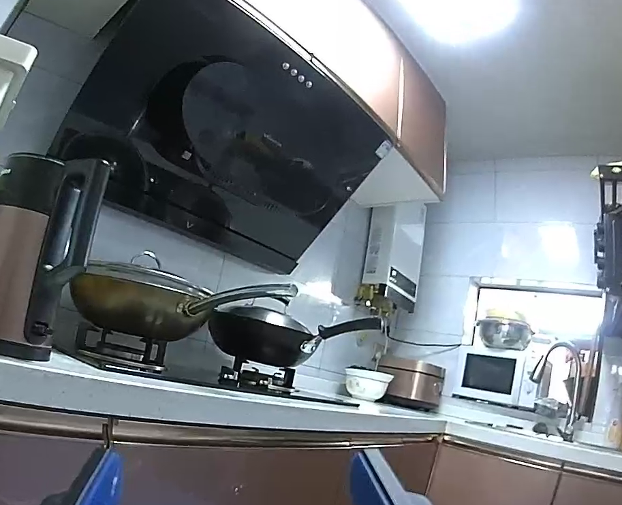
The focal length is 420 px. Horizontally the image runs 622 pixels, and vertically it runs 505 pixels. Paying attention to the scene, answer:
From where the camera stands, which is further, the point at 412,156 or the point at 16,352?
the point at 412,156

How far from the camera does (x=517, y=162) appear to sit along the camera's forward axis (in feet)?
6.721

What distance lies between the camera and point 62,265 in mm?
423

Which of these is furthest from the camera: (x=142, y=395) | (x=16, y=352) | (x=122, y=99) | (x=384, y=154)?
(x=384, y=154)

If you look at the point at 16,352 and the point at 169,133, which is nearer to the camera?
the point at 16,352

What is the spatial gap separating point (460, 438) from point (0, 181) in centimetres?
139.7

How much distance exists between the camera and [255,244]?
1.313 meters

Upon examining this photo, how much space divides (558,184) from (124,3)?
2.002 m

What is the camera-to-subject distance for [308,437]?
28.55 inches

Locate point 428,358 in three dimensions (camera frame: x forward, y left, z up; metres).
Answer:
(1.958, -0.588, -0.493)

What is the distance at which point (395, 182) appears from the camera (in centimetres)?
162.0

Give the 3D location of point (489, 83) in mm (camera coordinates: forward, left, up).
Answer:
(1612, -794, 767)

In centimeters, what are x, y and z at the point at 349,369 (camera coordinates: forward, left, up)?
(164.8, -16.1, -46.6)

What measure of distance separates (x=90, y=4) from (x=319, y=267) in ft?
4.103

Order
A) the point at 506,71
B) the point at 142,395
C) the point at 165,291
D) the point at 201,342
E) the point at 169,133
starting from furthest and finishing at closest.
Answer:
the point at 506,71, the point at 201,342, the point at 169,133, the point at 165,291, the point at 142,395

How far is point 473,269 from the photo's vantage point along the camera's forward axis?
201.3 centimetres

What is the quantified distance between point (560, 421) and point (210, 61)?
5.745 ft

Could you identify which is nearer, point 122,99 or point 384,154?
point 122,99

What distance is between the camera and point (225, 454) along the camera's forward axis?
22.58 inches

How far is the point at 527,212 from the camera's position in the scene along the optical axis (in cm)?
193.7

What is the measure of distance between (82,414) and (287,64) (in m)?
0.923

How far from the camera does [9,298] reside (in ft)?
1.287

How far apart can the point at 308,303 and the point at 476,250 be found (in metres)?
0.984
